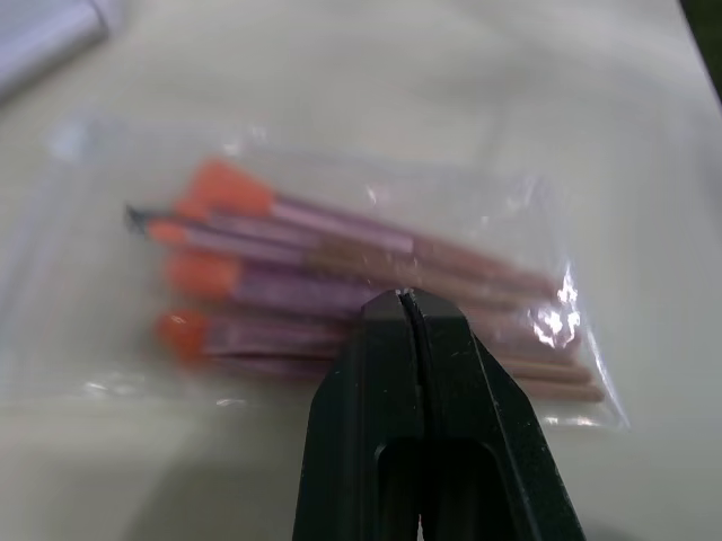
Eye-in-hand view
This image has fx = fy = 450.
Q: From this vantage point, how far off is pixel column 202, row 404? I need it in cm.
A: 9 centimetres.
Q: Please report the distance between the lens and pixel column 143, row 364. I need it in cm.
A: Pixel column 143, row 364 sits about 10 centimetres away.
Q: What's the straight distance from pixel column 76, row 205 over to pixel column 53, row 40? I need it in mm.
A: I get 57 millimetres.
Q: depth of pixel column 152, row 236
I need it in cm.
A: Its depth is about 11 centimetres.
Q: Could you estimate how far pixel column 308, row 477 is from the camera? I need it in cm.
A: 6 centimetres or so.
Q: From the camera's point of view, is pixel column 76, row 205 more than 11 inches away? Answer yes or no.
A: no
